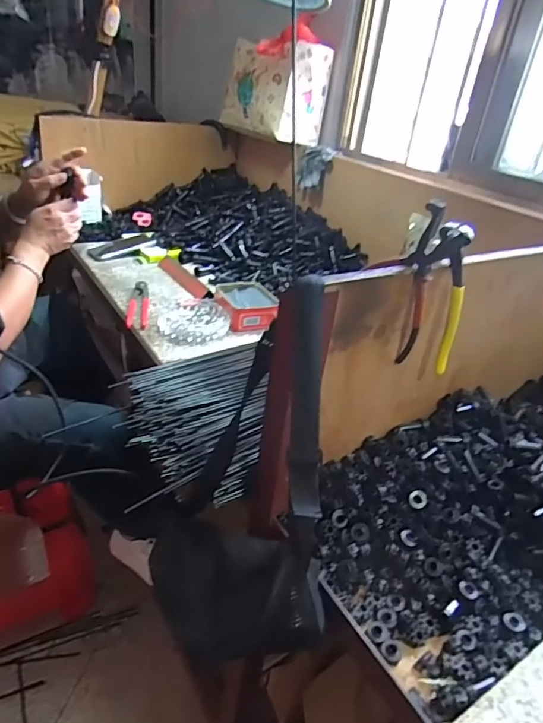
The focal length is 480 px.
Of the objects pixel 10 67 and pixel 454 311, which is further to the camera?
pixel 10 67

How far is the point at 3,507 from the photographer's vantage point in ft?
3.49

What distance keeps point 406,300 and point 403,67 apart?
117.3 cm

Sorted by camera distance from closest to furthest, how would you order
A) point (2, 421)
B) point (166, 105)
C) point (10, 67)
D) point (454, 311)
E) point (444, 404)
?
point (454, 311) < point (444, 404) < point (2, 421) < point (10, 67) < point (166, 105)

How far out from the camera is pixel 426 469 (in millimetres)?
554

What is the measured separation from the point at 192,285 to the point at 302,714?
910 millimetres

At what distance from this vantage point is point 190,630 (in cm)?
46.9

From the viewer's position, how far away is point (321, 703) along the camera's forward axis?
901 millimetres

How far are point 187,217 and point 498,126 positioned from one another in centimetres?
88.2

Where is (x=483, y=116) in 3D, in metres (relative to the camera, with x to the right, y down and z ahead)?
(0.455, -0.526, 1.022)

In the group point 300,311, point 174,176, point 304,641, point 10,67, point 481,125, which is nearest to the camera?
point 300,311

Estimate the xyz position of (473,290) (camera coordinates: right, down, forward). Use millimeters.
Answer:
(248, -87, 586)

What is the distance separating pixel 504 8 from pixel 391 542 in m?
1.02

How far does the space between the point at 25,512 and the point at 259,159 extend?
119.8 centimetres

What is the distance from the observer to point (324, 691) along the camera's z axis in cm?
91.2

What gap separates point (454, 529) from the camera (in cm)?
52.5

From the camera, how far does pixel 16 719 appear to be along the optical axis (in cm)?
103.4

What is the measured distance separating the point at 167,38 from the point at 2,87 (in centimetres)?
77.8

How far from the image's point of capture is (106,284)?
1.08 meters

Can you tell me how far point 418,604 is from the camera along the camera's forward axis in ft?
1.55

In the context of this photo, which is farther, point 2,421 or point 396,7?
point 396,7

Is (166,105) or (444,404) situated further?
(166,105)

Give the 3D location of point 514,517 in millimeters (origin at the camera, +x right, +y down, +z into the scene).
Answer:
(274, 175, 537)
